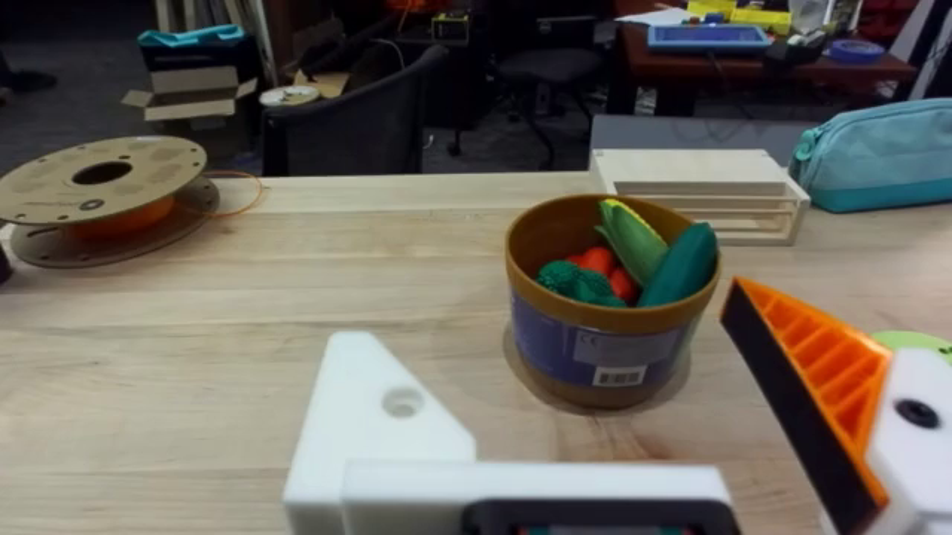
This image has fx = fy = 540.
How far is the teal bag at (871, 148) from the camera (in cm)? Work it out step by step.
Physical span ~ 10.3 cm
Edges: (867, 109), (878, 208)
Apparent span = sqrt((878 - 867)**2 + (208 - 109)**2) = 100 px
Depth = focal length * physical span / apparent span = 540 * 10.3 / 100 = 55.6 cm
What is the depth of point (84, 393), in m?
0.388
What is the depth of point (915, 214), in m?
0.570
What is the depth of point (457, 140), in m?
2.848
